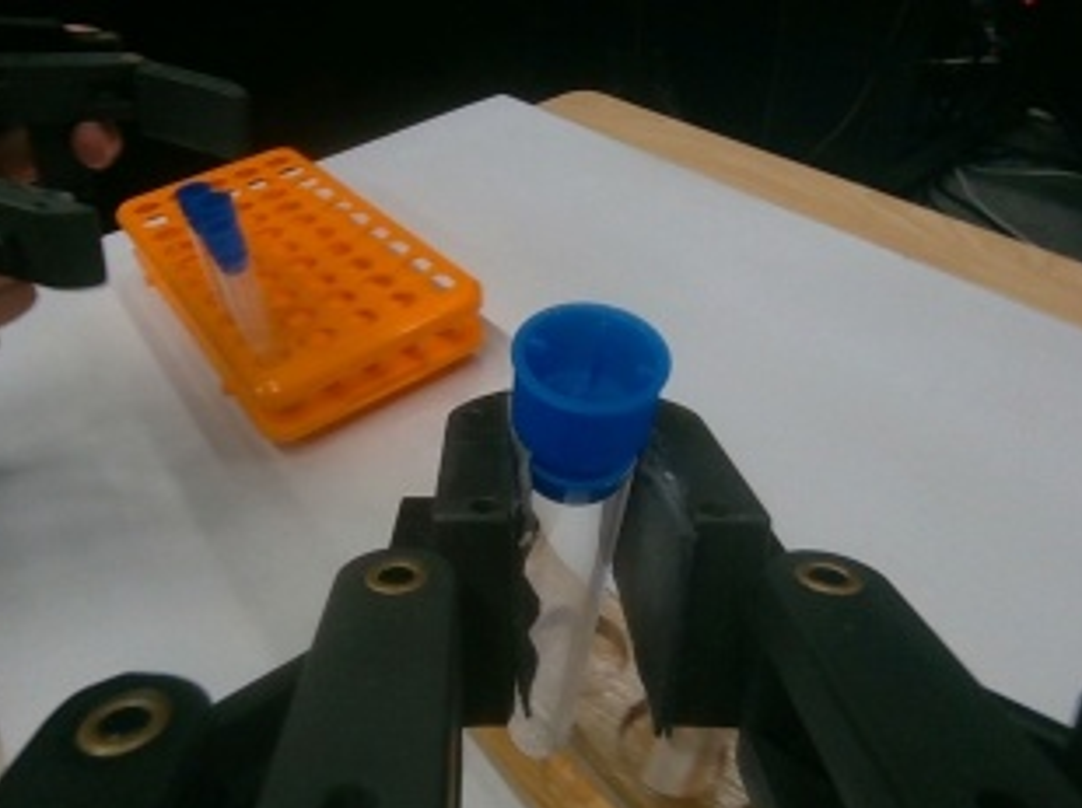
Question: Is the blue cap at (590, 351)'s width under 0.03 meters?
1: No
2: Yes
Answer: 2

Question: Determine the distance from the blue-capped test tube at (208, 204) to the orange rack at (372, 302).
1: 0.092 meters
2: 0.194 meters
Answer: 1

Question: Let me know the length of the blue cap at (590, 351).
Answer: 0.018 meters.

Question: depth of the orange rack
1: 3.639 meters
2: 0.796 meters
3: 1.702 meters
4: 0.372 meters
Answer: 4

